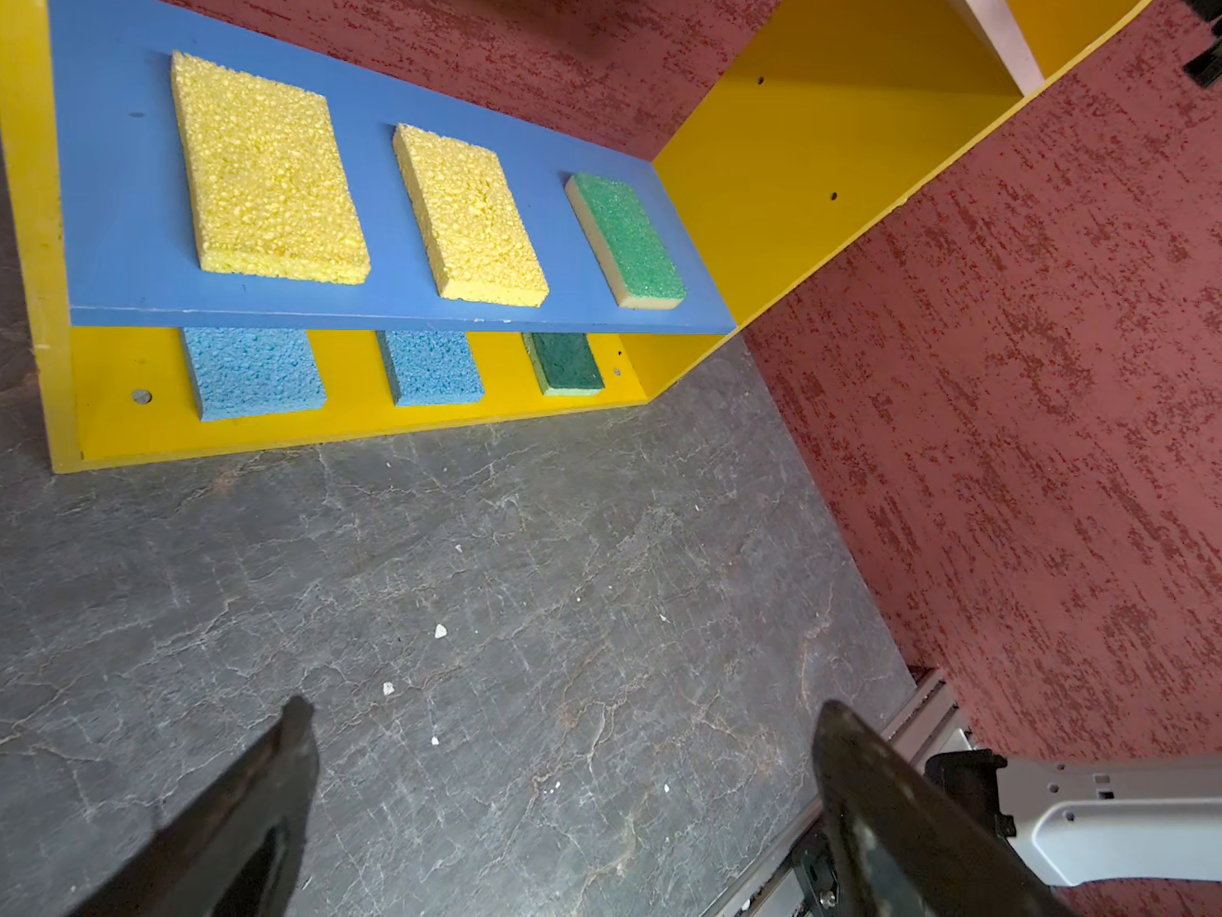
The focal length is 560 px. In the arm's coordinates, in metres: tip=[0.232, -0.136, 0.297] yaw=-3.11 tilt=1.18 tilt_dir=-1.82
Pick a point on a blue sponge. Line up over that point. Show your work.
Blue sponge: at (255, 372)
Spot straight below the gripper: (251, 820)
Offset right in the picture ≈ -0.071 m
Offset up in the picture ≈ 0.229 m
Picture right, in the arm's axes = (cos(yaw), sin(yaw)) = (cos(-3.11), sin(-3.11)) = (-1.000, -0.032)
Picture up, in the arm's axes = (-sin(yaw), cos(yaw)) = (0.032, -1.000)
Move = offset right * picture right + offset up * picture up = -0.071 * (-1.000, -0.032) + 0.229 * (0.032, -1.000) = (0.078, -0.227) m
Goal = tip + move = (0.232, -0.136) + (0.078, -0.227) = (0.310, -0.363) m
Distance to move = sqrt(0.078^2 + (-0.227)^2) = 0.240 m
Lined up before the move (within 0.02 m)? 0.240 >= 0.02, so no
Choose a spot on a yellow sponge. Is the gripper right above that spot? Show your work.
Yellow sponge: at (277, 225)
Spot straight below the gripper: (251, 820)
Offset right in the picture ≈ -0.080 m (measured in the arm's xy plane; from this camera angle, the point appears right of the landing spot)
Offset up in the picture ≈ 0.218 m
Picture right, in the arm's axes = (cos(yaw), sin(yaw)) = (cos(-3.11), sin(-3.11)) = (-1.000, -0.032)
Picture up, in the arm's axes = (-sin(yaw), cos(yaw)) = (0.032, -1.000)
Move = offset right * picture right + offset up * picture up = -0.080 * (-1.000, -0.032) + 0.218 * (0.032, -1.000) = (0.087, -0.215) m
Goal = tip + move = (0.232, -0.136) + (0.087, -0.215) = (0.319, -0.351) m
Distance to move = sqrt(0.087^2 + (-0.215)^2) = 0.232 m
Lined up (within 0.02 m)? 0.232 >= 0.02, so no
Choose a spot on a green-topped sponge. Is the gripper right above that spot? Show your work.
Green-topped sponge: at (645, 283)
Spot straight below the gripper: (251, 820)
Offset right in the picture ≈ 0.162 m
Offset up in the picture ≈ 0.325 m
Picture right, in the arm's axes = (cos(yaw), sin(yaw)) = (cos(-3.11), sin(-3.11)) = (-1.000, -0.032)
Picture up, in the arm's axes = (-sin(yaw), cos(yaw)) = (0.032, -1.000)
Move = offset right * picture right + offset up * picture up = 0.162 * (-1.000, -0.032) + 0.325 * (0.032, -1.000) = (-0.152, -0.330) m
Goal = tip + move = (0.232, -0.136) + (-0.152, -0.330) = (0.080, -0.466) m
Distance to move = sqrt((-0.152)^2 + (-0.330)^2) = 0.363 m
Lined up (within 0.02 m)? 0.363 >= 0.02, so no
